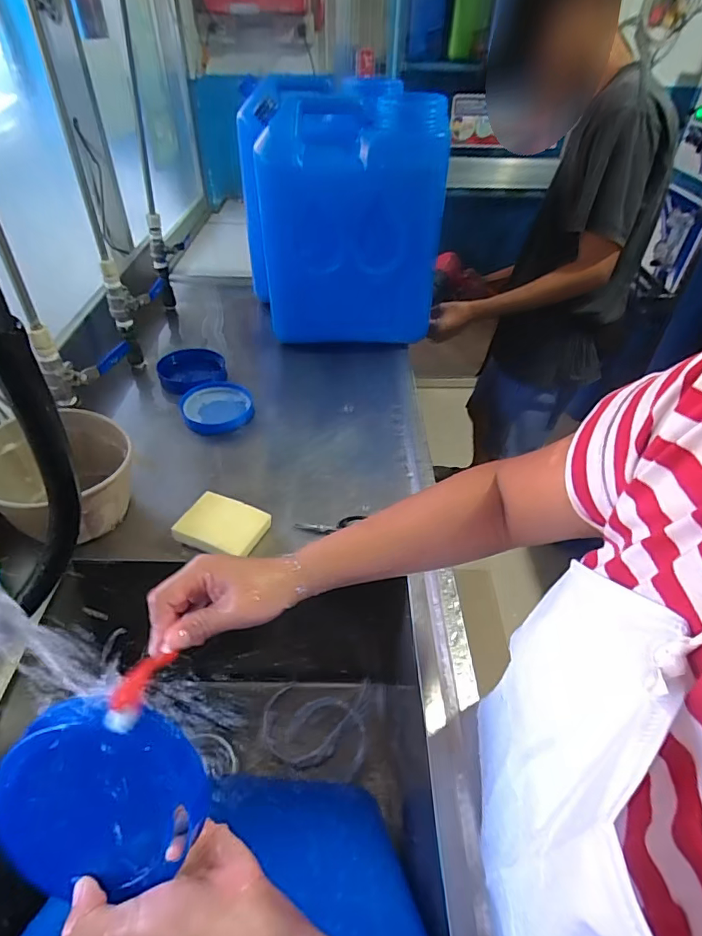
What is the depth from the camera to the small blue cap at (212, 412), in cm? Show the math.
Opposite edges: (180, 408), (254, 408)
Physical size parallel to the image plane ≈ 12.7 cm
Size in the image = 254 - 180 = 74 px
Focal length ≈ 480 px
Distance = focal length * physical size / size in the image = 480 * 12.7 / 74 = 82.4 cm
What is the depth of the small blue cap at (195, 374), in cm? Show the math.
Opposite edges: (159, 379), (223, 357)
Physical size parallel to the image plane ≈ 12.7 cm
Size in the image = sqrt((223 - 159)^2 + (379 - 357)^2) = 68 px
Distance = focal length * physical size / size in the image = 480 * 12.7 / 68 = 89.6 cm
